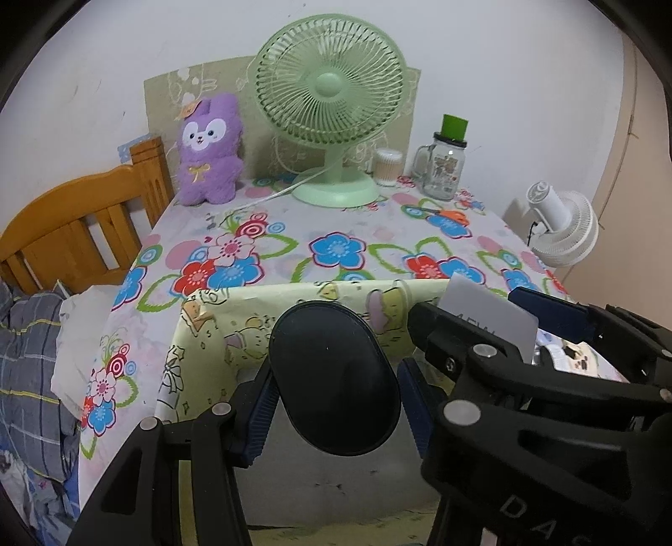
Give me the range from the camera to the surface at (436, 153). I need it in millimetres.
About 438mm
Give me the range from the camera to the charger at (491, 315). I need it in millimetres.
About 108mm
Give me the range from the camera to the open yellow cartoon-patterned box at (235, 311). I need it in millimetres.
About 157mm
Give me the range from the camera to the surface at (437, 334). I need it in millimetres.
About 85mm
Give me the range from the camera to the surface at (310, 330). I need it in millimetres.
About 112mm
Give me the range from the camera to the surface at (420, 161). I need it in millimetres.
About 518mm
